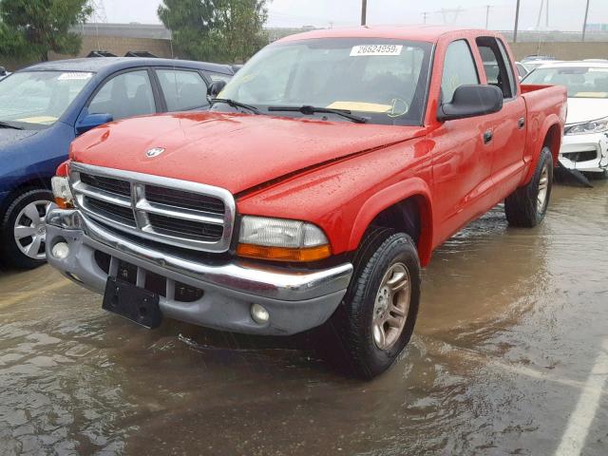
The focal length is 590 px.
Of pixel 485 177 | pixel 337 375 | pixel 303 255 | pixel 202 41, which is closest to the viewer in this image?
pixel 303 255

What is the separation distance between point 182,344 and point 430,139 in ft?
6.14

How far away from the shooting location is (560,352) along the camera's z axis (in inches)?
134

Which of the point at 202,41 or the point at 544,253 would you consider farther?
the point at 202,41

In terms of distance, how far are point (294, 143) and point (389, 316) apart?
3.49 ft

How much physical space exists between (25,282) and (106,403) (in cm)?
201

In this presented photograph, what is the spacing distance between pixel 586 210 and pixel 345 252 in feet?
16.9

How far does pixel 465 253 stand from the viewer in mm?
5234

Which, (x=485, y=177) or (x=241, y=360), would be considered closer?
(x=241, y=360)

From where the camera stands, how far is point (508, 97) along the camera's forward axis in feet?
16.0

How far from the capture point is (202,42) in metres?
30.5

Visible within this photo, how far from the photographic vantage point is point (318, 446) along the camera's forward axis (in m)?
2.56

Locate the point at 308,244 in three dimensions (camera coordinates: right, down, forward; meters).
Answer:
(0.02, 0.07, 2.48)

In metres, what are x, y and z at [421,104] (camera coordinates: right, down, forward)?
(0.69, -0.73, 3.46)

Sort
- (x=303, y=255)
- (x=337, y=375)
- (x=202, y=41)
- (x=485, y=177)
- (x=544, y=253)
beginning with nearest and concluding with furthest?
1. (x=303, y=255)
2. (x=337, y=375)
3. (x=485, y=177)
4. (x=544, y=253)
5. (x=202, y=41)

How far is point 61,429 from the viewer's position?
2656 mm

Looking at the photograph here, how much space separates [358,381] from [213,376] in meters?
0.77

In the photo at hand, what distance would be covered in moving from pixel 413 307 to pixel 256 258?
115 centimetres

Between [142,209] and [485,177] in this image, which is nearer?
[142,209]

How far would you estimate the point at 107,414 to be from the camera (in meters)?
2.76

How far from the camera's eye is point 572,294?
4.27 meters

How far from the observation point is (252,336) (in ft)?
11.5

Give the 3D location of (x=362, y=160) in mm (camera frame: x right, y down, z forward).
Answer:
(290, -337, 2902)
